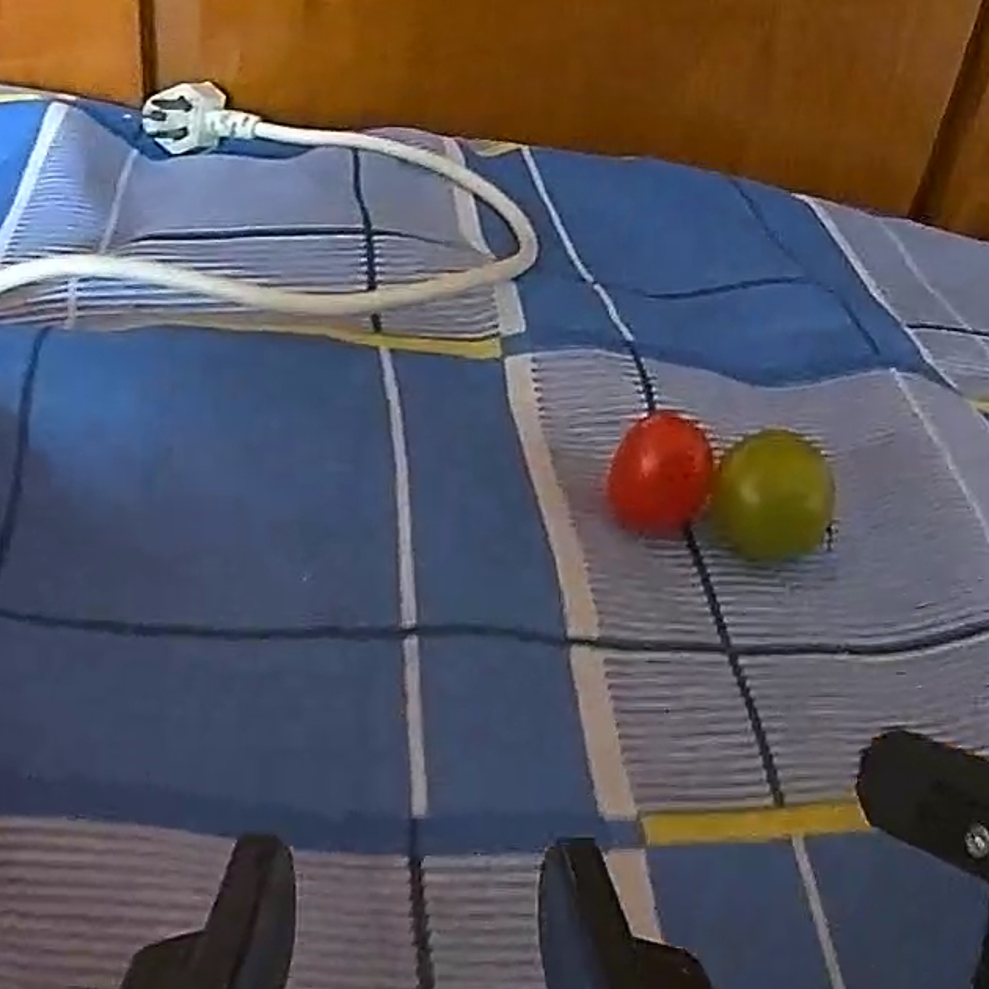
Estimate the camera's range to the red round fruit @ (x=658, y=482). No need to be exact.
23 cm
What's the range from the camera to the green fruit @ (x=773, y=503)? No need to be exact.
23 cm
What's the spatial distance between the blue checked bedsheet @ (x=231, y=573) and the red round fruit @ (x=658, y=482)? No need to be exact.
10 cm
With the gripper opened to 5 cm, will the red round fruit @ (x=658, y=482) fit between the fingers? (Y/N)
Y
